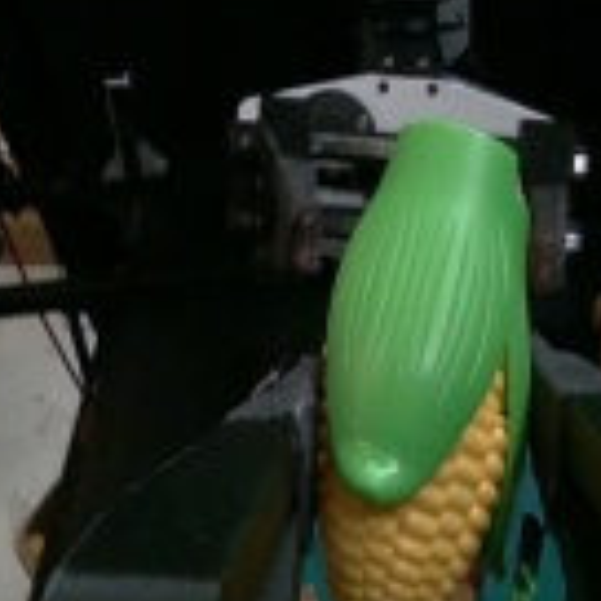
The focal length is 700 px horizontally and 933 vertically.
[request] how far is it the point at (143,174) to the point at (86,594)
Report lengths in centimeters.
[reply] Approximately 77.7 cm.
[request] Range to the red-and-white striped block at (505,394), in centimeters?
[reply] I can't spot any red-and-white striped block.
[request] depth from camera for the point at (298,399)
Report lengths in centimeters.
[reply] Approximately 12.1 cm.
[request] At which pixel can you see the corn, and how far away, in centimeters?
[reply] (413,399), 11.0 cm
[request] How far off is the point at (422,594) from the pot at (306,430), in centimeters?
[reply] I don't see any pot in this image.
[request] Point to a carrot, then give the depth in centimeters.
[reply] No carrot in view, so I can't say.
